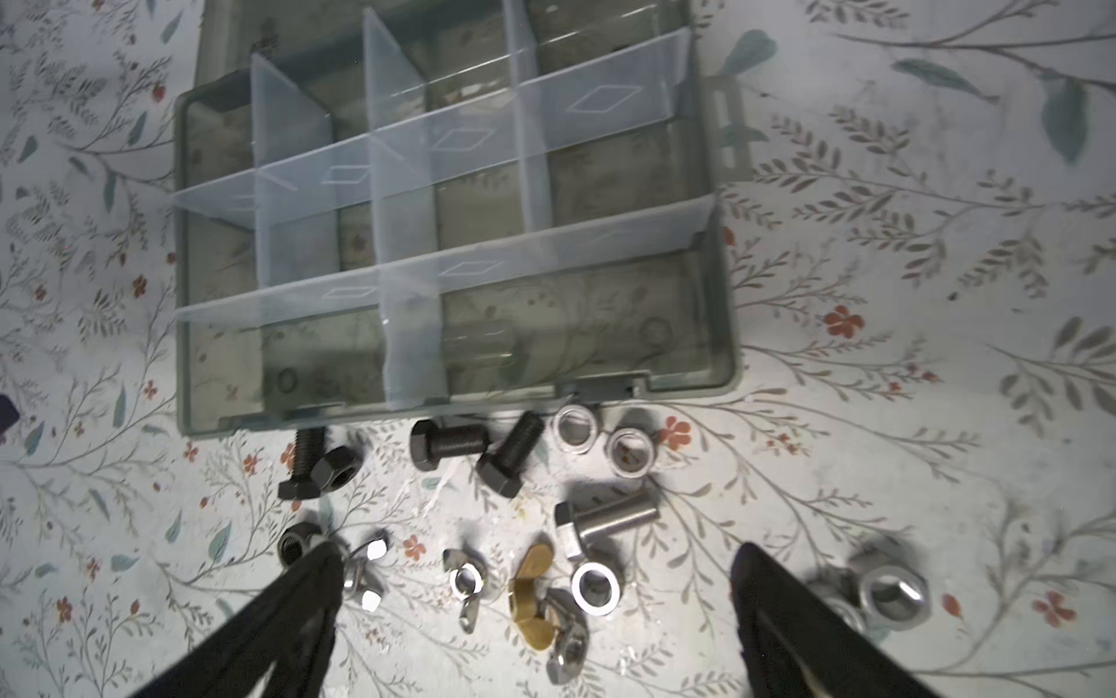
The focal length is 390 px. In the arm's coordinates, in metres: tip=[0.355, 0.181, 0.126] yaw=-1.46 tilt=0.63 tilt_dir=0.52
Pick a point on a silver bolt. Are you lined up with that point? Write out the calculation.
Silver bolt: pixel (609, 519)
Going straight down, the gripper lands at: (596, 466)
Offset right in the picture ≈ 0.008 m
Offset up in the picture ≈ -0.020 m
Picture right, in the arm's axes = (cos(yaw), sin(yaw)) = (cos(-1.46), sin(-1.46)) = (0.111, -0.994)
Picture up, in the arm's axes = (-sin(yaw), cos(yaw)) = (0.994, 0.111)
Move = offset right × picture right + offset up × picture up = 0.008 × (0.111, -0.994) + (-0.020) × (0.994, 0.111) = (-0.019, -0.010) m
Goal = tip + move = (0.355, 0.181) + (-0.019, -0.010) = (0.336, 0.171) m
Distance to move = √((-0.019)² + (-0.010)²) = 0.021 m
Lined up (within 0.02 m)? 0.021 ≥ 0.02, so no
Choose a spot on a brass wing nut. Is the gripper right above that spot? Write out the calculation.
Brass wing nut: pixel (530, 595)
Going straight down, the gripper lands at: (596, 466)
Offset right in the picture ≈ -0.033 m
Offset up in the picture ≈ -0.061 m
Picture right, in the arm's axes = (cos(yaw), sin(yaw)) = (cos(-1.46), sin(-1.46)) = (0.111, -0.994)
Picture up, in the arm's axes = (-sin(yaw), cos(yaw)) = (0.994, 0.111)
Move = offset right × picture right + offset up × picture up = -0.033 × (0.111, -0.994) + (-0.061) × (0.994, 0.111) = (-0.064, 0.026) m
Goal = tip + move = (0.355, 0.181) + (-0.064, 0.026) = (0.291, 0.207) m
Distance to move = √((-0.064)² + 0.026²) = 0.069 m
Lined up (within 0.02 m)? 0.069 ≥ 0.02, so no
